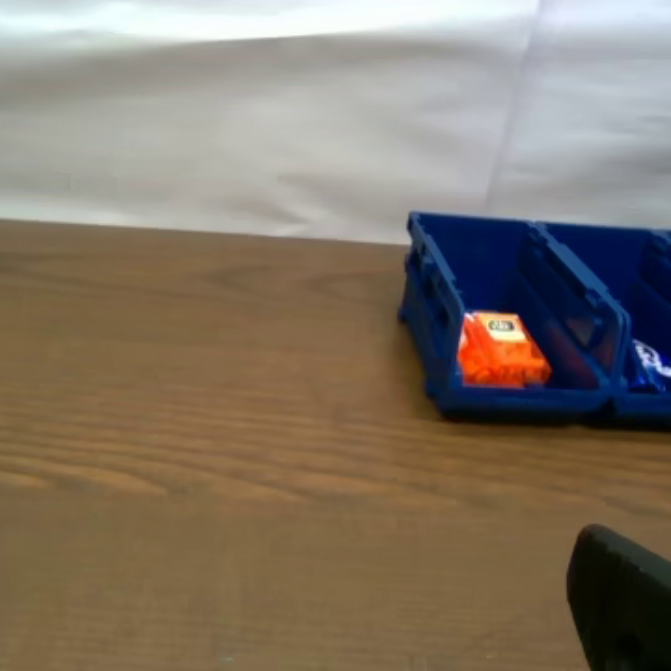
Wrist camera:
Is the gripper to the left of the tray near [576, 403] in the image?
Yes.
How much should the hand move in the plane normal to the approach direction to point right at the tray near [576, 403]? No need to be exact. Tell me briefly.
Shift 17 centimetres right and 12 centimetres down.
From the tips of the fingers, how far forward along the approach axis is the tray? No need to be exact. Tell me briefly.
25 centimetres more.
